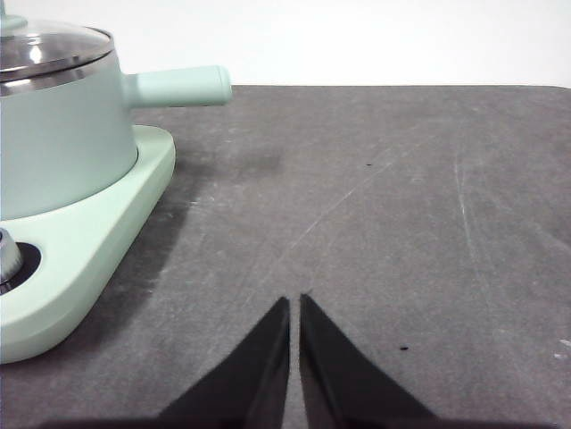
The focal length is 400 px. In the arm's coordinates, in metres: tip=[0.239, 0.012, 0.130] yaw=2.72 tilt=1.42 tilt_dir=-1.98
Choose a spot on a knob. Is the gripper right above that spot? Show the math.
Knob: pixel (11, 256)
Going straight down, the gripper lands: below the image
Error right in the image: about -0.156 m
Error up in the image: about 0.087 m
Image right, in the arm's axes = (cos(yaw), sin(yaw)) = (cos(2.72), sin(2.72)) = (-0.912, 0.409)
Image up, in the arm's axes = (-sin(yaw), cos(yaw)) = (-0.409, -0.912)
Move = error right * image right + error up * image up = -0.156 * (-0.912, 0.409) + 0.087 * (-0.409, -0.912) = (0.107, -0.143) m
Target = tip + move = (0.239, 0.012) + (0.107, -0.143) = (0.346, -0.131) m
Length of the move = sqrt(0.107^2 + (-0.143)^2) = 0.179 m
Lined up (within 0.02 m)? 0.179 >= 0.02, so no
